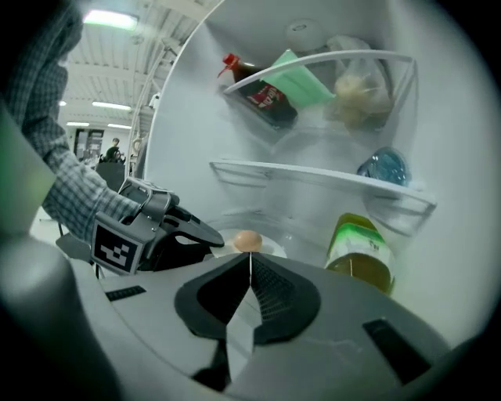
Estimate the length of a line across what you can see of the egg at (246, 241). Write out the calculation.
Physical size ≈ 5.4 cm
Edges: (233, 241), (261, 241)
Size in pixels = 261 - 233 = 28 px
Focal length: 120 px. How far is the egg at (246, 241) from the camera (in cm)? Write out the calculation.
Distance = focal length × physical size / size in pixels = 120 × 5.4 / 28 = 23.1 cm
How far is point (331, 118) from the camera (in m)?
0.32
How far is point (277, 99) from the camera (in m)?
0.28
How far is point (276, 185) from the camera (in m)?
0.48
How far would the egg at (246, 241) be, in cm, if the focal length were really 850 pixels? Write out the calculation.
Distance = focal length × physical size / size in pixels = 850 × 5.4 / 28 = 163.9 cm
